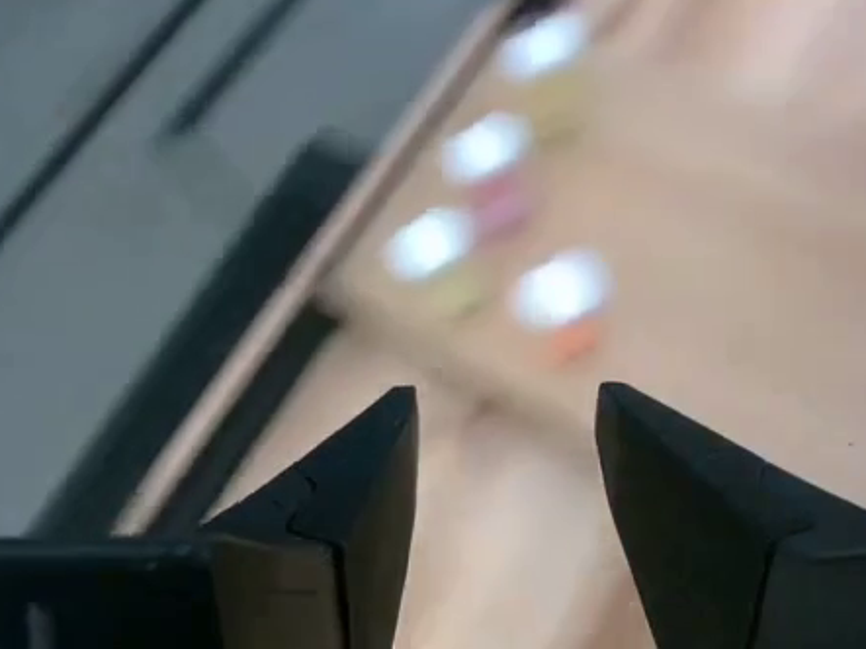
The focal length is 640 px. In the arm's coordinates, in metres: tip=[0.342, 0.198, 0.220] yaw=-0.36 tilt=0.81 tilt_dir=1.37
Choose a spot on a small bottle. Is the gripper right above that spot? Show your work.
Small bottle: pixel (487, 149)
Where the gripper would land: (547, 537)
Offset right in the image ≈ -0.011 m
Offset up in the image ≈ 0.146 m
Image right, in the arm's axes = (cos(yaw), sin(yaw)) = (cos(-0.36), sin(-0.36)) = (0.936, -0.352)
Image up, in the arm's axes = (-sin(yaw), cos(yaw)) = (0.352, 0.936)
Move = offset right × image right + offset up × image up = -0.011 × (0.936, -0.352) + 0.146 × (0.352, 0.936) = (0.041, 0.141) m
Goal = tip + move = (0.342, 0.198) + (0.041, 0.141) = (0.383, 0.339) m
Length of the move = √(0.041² + 0.141²) = 0.147 m
Lined up (within 0.02 m)? 0.147 ≥ 0.02, so no
